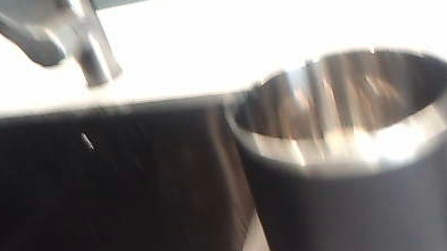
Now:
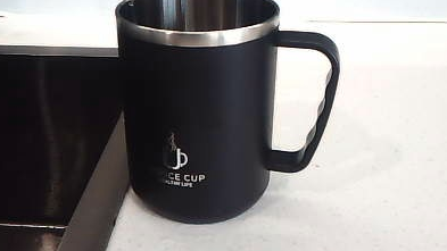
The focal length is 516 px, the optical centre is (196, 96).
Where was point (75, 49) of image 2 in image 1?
[216, 91]
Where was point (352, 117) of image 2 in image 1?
out of view
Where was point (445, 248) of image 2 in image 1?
out of view
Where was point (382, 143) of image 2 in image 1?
out of view
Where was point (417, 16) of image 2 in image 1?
out of view
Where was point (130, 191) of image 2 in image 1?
out of view
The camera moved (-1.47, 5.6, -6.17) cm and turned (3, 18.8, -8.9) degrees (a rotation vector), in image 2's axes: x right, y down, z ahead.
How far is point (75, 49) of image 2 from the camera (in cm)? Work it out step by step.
Match in image 1: (216, 91)
Lens distortion: small
Corrected for the turn = (216, 91) rotated by (-3, -18.8, 8.9) degrees = (41, 108)
Parallax in y = 108 - 49 = 59 px
Pixels from centre = 108 - 96 = 12 px
Depth = (focal length · move down - pixels from centre · move ahead) / parallax = (516 · 5.6 - 12 · (-6.17)) / 59 = (2889.6 - (-74.04)) / 59 = 2963.64 / 59 = 50.2 cm
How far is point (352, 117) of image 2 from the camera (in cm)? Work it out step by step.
Match in image 1: out of view, so can't triangulate
Estimated depth ≈ 38.5 cm
